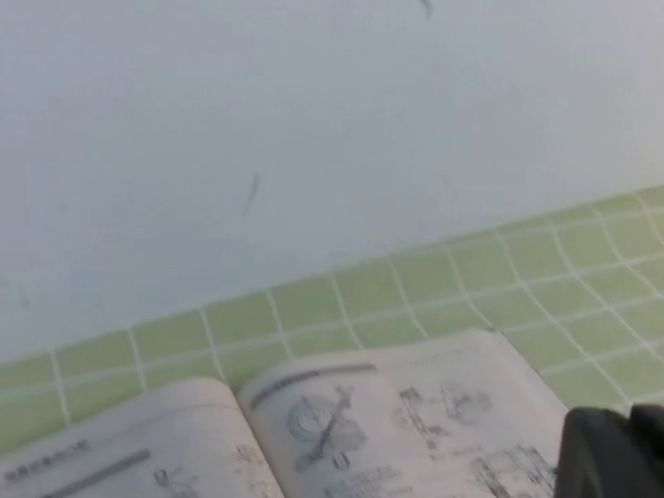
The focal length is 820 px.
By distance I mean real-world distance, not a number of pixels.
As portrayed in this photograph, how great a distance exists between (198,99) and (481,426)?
0.260 m

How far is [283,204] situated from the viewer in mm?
555

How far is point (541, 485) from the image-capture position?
473mm

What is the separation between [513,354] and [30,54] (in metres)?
0.365

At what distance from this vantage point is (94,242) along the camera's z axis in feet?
1.638

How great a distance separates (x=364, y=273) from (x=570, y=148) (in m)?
0.196

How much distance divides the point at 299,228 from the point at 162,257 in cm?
10.0

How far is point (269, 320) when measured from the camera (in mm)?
578

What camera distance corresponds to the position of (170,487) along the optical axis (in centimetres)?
43.0

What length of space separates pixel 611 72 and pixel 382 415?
1.062 ft

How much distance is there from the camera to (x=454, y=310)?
1.995 ft

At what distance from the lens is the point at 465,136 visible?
1.960 feet

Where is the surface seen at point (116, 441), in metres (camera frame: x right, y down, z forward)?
(-0.121, 0.108, 0.455)

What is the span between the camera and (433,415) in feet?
1.668

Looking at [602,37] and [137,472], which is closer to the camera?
[137,472]

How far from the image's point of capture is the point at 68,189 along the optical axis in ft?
1.523

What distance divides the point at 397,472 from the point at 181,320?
19.2 centimetres

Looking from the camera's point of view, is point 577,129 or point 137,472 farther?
point 577,129

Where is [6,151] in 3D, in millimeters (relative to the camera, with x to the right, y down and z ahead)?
(-171, -51, 428)

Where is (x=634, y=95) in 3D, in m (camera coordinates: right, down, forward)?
(0.238, -0.121, 0.660)
